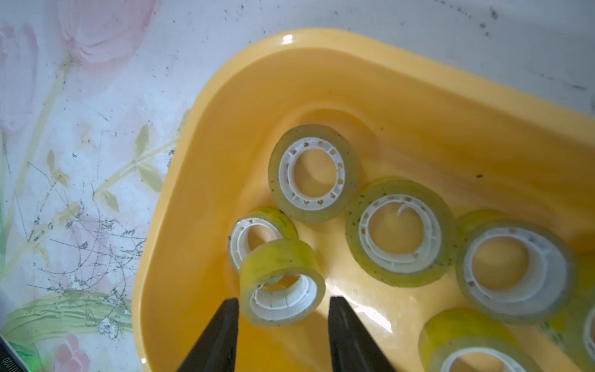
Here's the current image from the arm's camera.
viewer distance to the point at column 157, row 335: 11 cm
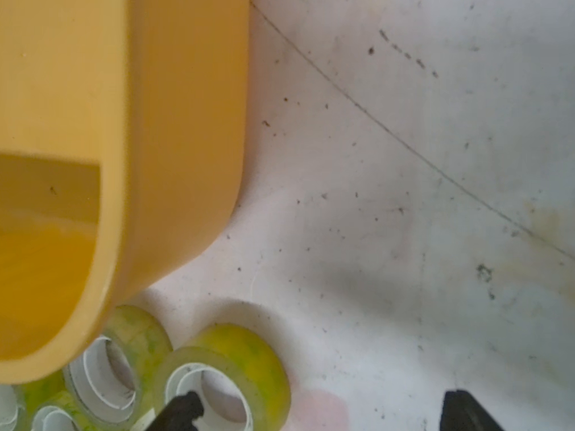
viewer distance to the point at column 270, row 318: 14 cm
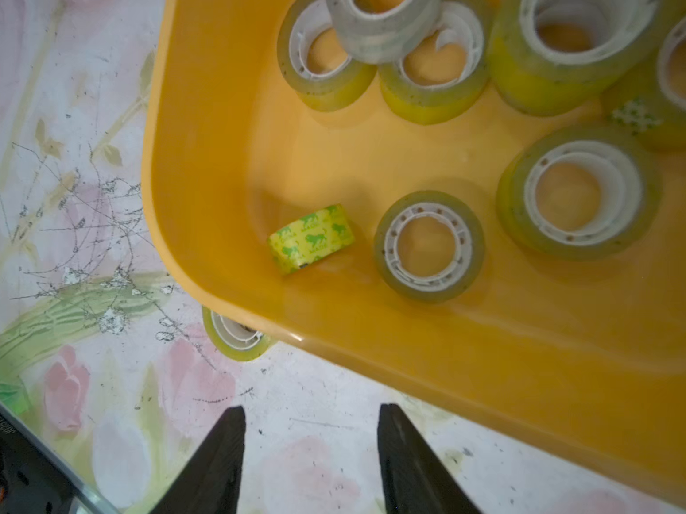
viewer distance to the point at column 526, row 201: 13 cm
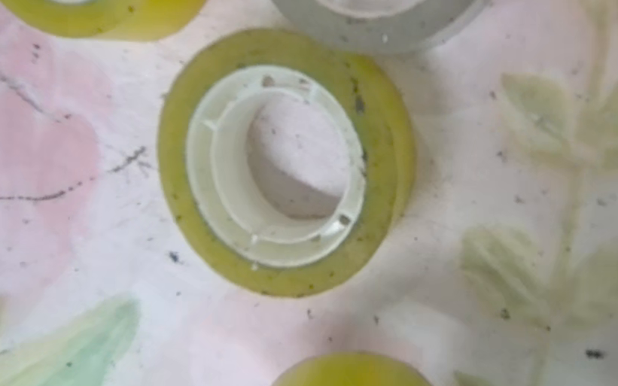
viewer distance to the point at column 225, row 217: 11 cm
